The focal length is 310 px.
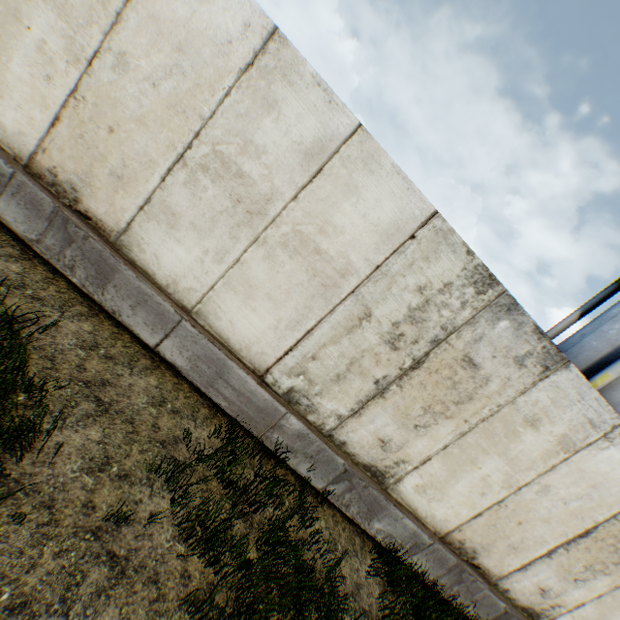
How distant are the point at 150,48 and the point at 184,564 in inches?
193

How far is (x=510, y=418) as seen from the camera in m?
4.04

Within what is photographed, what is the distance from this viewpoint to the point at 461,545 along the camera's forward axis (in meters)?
4.68

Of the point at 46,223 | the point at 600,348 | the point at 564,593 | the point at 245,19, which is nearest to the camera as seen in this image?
the point at 245,19

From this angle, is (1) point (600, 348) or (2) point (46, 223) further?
(1) point (600, 348)

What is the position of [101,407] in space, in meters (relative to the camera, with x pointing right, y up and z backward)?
(-2.12, -0.99, -3.15)

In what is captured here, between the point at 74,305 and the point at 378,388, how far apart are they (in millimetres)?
3941

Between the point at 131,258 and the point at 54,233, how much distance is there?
916 mm

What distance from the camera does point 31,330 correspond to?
3.17 meters

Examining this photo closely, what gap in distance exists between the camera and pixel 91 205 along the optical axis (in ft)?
11.8

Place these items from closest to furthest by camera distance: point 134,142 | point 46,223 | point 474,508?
point 134,142 < point 46,223 < point 474,508

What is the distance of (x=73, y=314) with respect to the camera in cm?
370

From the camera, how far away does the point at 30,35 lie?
125 inches

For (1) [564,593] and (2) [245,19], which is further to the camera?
(1) [564,593]

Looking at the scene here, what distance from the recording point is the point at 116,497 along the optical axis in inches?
106

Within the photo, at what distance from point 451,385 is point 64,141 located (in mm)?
5359

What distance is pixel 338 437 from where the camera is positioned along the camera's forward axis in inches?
168

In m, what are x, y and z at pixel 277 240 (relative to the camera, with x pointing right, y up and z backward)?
(-0.38, 0.80, -3.59)

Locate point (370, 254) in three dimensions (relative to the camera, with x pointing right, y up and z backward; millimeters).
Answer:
(697, 641, -3568)

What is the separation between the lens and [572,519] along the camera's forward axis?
4.43 meters

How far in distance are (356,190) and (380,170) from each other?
1.05 feet

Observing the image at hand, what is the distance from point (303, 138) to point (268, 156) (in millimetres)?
416

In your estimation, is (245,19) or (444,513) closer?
(245,19)
